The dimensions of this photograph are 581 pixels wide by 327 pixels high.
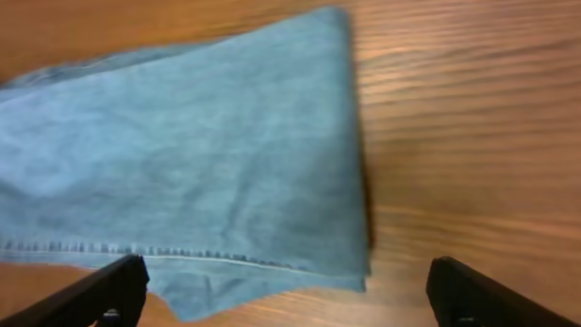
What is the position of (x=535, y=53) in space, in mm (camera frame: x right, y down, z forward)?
(166, -75, 206)

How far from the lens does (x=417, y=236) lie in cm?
24.6

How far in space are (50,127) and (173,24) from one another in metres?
0.159

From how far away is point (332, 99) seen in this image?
0.702 ft

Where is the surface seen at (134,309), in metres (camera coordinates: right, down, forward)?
(-0.045, 0.042, 0.088)

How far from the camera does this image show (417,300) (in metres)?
0.254

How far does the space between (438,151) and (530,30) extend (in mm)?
98

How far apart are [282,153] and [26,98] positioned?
0.836ft

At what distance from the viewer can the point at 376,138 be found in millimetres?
243

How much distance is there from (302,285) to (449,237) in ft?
0.397

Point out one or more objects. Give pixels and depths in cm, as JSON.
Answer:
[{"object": "jeans", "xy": [196, 152], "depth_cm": 26.6}]

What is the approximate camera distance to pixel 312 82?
0.715ft

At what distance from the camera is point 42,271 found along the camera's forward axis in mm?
378

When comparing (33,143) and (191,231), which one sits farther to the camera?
(33,143)

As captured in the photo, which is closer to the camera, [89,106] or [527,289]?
[527,289]

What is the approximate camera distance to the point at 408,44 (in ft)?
0.743

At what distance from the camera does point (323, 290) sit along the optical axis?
27.6cm
